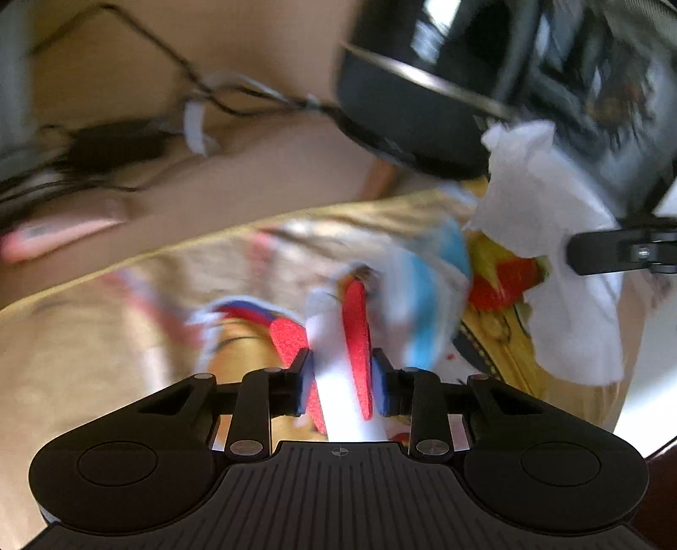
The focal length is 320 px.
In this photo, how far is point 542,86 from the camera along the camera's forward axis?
0.32 metres

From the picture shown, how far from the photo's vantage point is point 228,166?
30.6 cm

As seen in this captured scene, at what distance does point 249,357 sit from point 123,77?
0.32 m

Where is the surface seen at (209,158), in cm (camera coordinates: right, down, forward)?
(-14.1, -13.0, 30.8)

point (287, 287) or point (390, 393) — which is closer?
point (390, 393)

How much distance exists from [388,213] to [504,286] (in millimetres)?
136

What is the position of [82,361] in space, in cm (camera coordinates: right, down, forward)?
(-16.4, 5.3, 14.8)

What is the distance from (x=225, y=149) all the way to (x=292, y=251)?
0.17 meters

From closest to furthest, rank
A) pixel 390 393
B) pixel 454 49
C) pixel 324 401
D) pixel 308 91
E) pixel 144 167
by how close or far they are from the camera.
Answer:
1. pixel 390 393
2. pixel 324 401
3. pixel 454 49
4. pixel 144 167
5. pixel 308 91

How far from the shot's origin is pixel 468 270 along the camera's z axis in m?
0.21

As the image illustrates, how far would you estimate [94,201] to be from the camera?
221 mm

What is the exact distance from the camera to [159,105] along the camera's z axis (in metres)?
0.28

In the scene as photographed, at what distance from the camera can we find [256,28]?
277mm

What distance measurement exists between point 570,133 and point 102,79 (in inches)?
26.01

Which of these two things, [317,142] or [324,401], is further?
[317,142]

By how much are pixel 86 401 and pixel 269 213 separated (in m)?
0.21

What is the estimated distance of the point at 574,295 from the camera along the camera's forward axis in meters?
0.12

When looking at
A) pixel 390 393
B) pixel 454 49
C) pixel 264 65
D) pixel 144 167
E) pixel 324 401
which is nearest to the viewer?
pixel 390 393

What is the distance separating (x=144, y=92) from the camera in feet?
0.85

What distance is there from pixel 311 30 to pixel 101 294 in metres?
0.38

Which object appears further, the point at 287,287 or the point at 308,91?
the point at 308,91

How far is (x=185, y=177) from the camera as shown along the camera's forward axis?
11.01 inches

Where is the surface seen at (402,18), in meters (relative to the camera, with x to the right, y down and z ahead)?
(0.053, -0.217, 0.193)
